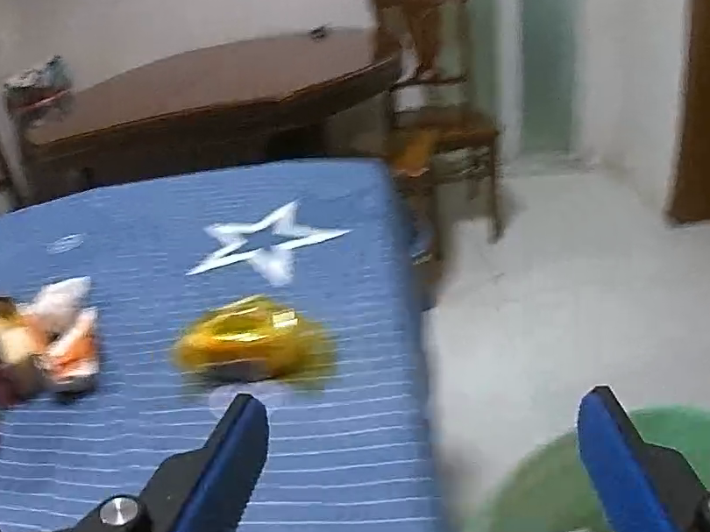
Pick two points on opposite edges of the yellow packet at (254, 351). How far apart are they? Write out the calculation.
Actual size ≈ 5.7 cm
Endpoints: (254, 296), (254, 382)
Size in the image = 382 - 296 = 86 px
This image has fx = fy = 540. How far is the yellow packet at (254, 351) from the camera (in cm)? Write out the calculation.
Depth = focal length * actual size / size in the image = 540 * 5.7 / 86 = 35.8 cm
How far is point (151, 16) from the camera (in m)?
1.78
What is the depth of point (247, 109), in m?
0.99
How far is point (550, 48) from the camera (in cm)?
214.1
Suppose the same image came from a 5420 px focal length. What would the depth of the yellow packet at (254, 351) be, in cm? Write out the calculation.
Depth = focal length * actual size / size in the image = 5420 * 5.7 / 86 = 359.2 cm
